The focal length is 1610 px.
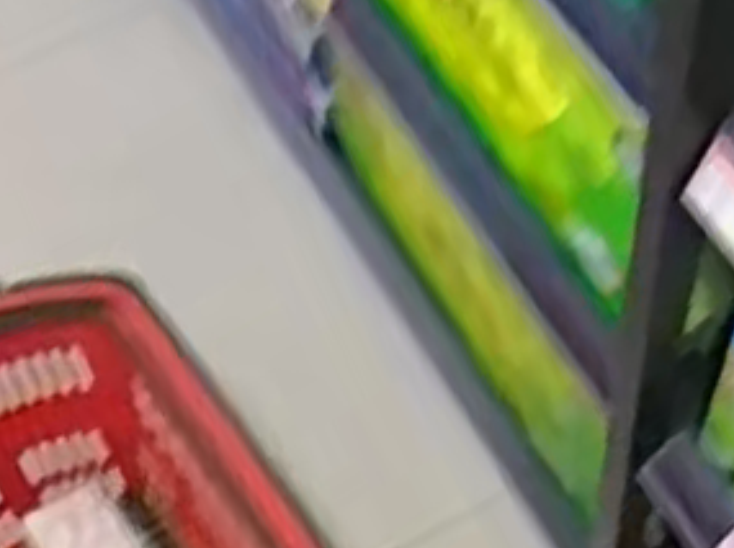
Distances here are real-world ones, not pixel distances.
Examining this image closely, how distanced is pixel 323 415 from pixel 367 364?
0.287ft

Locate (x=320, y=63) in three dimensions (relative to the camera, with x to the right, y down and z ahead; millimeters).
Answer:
(-45, -204, 1588)

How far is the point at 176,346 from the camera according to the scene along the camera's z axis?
130.8cm

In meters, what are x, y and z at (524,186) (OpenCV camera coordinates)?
(0.118, -0.065, 1.213)

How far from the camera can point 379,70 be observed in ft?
4.704

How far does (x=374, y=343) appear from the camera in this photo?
1679 millimetres

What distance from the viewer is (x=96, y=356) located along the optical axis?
1.367m

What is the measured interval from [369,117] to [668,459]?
0.553 metres

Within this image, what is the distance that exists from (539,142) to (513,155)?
0.046 metres

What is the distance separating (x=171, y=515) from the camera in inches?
54.53

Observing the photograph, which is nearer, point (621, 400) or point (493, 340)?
point (621, 400)

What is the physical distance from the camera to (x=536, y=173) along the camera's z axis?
46.70 inches

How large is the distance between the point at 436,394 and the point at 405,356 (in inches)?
2.68

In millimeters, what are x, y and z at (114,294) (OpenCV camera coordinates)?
(-203, 17, 1301)

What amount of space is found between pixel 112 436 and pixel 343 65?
1.345 feet

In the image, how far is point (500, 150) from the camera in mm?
1221

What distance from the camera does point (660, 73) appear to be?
838 millimetres

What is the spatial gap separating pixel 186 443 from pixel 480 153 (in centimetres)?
34.3

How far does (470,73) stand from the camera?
47.37 inches
